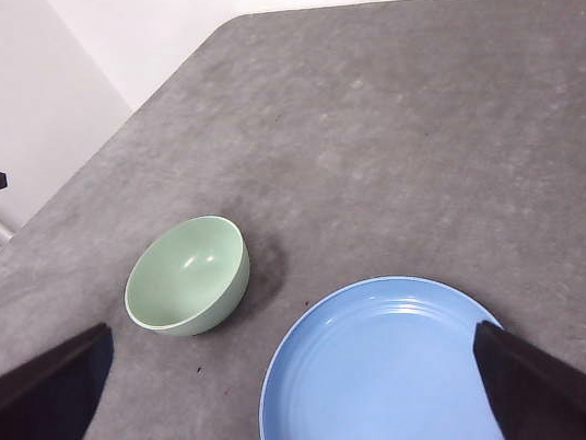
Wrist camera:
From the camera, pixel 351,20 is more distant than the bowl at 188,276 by 238 mm.
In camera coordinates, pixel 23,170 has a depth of 1335 mm.
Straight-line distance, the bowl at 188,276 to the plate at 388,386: 274 mm.
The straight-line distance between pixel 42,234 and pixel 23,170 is 692 mm.
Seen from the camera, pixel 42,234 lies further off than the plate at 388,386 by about 367 mm.
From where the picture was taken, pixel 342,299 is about 437 mm away.
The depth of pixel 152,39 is 1193 mm.
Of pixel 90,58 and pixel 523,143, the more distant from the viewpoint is pixel 90,58.
